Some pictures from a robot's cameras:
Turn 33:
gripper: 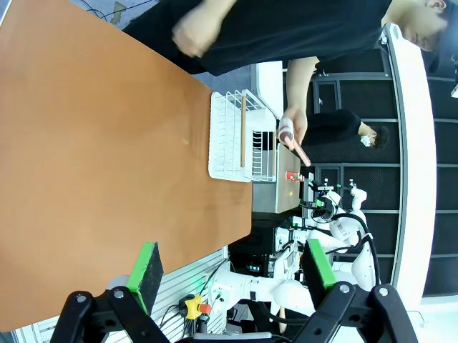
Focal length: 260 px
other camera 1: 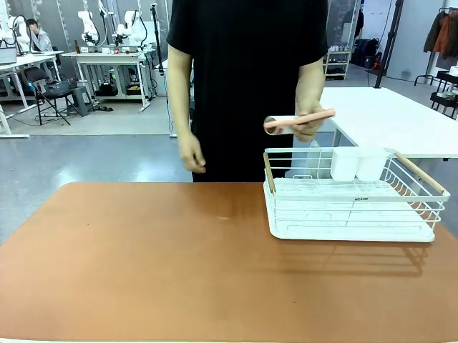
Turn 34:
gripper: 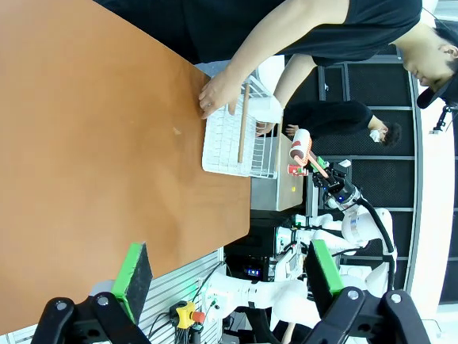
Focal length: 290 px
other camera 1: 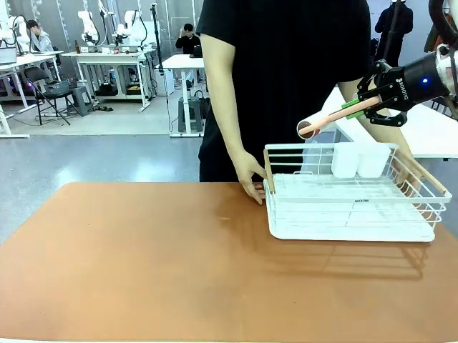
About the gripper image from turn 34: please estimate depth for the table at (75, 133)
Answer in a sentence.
It's roughly 17 inches from the lens.
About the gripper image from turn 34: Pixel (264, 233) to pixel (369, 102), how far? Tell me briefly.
approx 111 inches
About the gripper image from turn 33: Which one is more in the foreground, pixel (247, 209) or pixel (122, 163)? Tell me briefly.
Looks like pixel (122, 163).
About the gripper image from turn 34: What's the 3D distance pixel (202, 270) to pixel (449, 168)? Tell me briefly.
Approximately 144 inches.
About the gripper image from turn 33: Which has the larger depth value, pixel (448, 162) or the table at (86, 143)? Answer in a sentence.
It would be pixel (448, 162).
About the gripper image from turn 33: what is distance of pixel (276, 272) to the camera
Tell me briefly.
Maybe 79 inches.
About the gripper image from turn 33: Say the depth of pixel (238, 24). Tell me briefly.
About 24 inches.
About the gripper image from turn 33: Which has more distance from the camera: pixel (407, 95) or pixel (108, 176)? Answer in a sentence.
Pixel (407, 95) is further.
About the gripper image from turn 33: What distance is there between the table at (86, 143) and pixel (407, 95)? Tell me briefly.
Best guess: 163 inches.
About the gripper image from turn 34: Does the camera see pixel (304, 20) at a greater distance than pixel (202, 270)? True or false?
False
